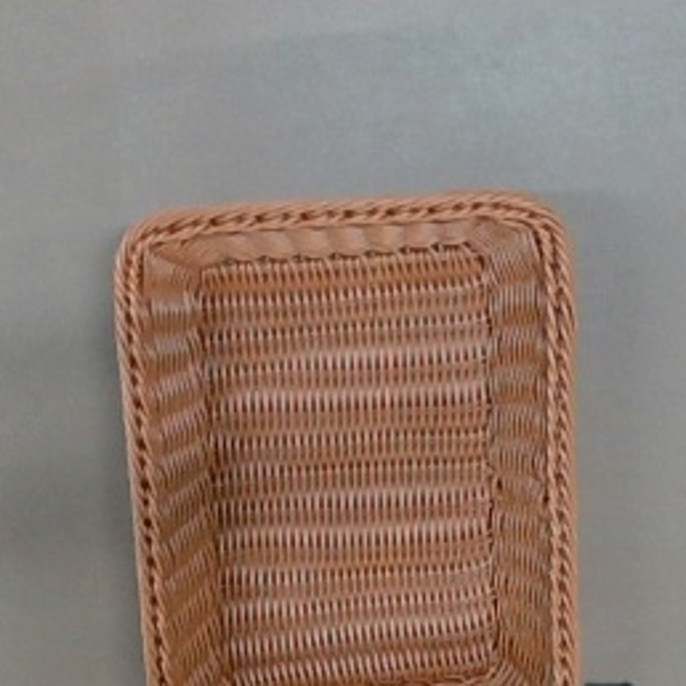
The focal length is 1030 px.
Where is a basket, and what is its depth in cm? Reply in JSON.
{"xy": [352, 368], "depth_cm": 61.5}
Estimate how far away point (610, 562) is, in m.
0.64
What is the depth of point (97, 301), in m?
0.61
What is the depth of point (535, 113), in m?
0.59
